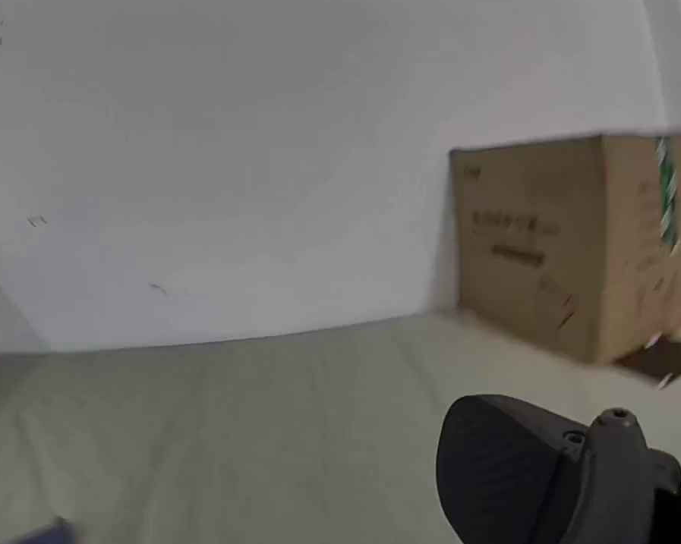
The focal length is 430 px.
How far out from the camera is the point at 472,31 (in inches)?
50.99

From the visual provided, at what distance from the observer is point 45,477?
0.535 meters

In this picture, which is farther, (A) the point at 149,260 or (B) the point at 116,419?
(A) the point at 149,260

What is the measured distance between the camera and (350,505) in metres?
0.562

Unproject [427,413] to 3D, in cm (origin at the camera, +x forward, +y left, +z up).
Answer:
(79.9, -17.3, -26.5)

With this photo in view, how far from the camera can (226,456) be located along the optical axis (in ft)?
2.195

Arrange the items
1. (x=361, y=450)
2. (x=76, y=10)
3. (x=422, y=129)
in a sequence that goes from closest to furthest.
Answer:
1. (x=361, y=450)
2. (x=76, y=10)
3. (x=422, y=129)

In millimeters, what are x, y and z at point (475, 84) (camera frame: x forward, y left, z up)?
(1329, -481, 585)

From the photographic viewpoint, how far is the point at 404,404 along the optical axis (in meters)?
0.839

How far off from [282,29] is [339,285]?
0.763 m

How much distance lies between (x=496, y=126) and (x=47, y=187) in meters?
1.423

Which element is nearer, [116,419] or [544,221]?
[116,419]

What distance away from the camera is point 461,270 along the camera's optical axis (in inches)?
55.33

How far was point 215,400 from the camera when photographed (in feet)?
2.807

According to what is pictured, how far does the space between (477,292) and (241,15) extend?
107.6 centimetres

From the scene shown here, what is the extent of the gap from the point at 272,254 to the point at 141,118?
1.731ft

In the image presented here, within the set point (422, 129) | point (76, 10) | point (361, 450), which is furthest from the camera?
point (422, 129)

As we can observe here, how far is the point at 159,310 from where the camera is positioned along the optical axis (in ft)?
3.715

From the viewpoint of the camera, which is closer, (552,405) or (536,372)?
(552,405)

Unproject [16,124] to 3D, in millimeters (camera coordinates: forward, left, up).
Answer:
(893, 874, 393)

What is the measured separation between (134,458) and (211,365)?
1.350 feet

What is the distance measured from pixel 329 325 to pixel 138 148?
2.474ft

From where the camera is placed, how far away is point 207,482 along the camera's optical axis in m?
0.596
